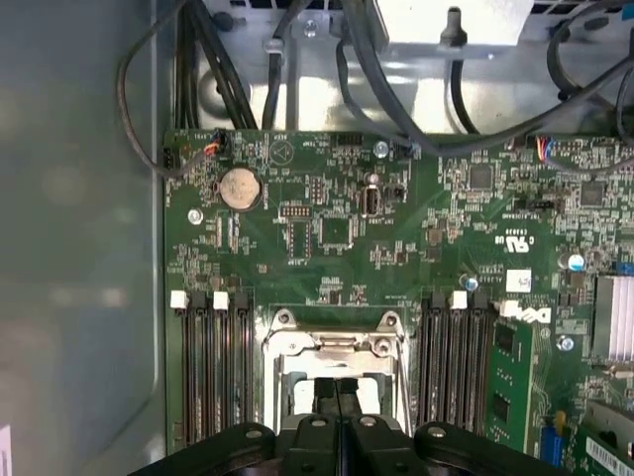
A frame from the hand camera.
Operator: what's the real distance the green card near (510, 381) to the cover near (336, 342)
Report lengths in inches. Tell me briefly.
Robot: It comes to 3.3 inches.
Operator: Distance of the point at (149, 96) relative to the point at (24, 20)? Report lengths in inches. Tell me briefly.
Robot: They're about 3.2 inches apart.
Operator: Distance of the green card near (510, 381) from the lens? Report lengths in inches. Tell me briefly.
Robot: Its depth is about 7.2 inches.
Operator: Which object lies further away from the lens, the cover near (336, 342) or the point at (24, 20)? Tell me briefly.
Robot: The farther one is the cover near (336, 342).
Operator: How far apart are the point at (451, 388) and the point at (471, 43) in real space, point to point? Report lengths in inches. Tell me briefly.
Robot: Somewhere around 6.5 inches.
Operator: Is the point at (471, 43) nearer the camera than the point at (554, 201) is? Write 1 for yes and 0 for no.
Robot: 1
